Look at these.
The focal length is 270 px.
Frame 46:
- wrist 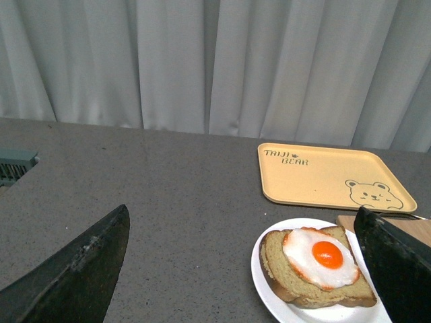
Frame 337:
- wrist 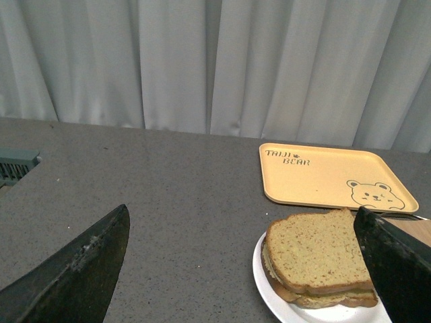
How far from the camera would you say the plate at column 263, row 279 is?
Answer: 36.0 cm
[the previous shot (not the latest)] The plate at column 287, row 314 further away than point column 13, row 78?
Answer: No
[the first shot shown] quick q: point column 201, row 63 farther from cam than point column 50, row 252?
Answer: Yes
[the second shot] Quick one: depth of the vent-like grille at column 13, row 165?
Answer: 62.6 cm
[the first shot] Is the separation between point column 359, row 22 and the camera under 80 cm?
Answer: Yes
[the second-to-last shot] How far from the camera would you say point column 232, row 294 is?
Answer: 36.2 cm
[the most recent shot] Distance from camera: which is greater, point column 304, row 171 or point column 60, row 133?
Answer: Point column 60, row 133
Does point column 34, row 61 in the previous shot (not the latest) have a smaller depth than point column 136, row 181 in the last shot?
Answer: No
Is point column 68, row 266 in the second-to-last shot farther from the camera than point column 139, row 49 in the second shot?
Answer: No
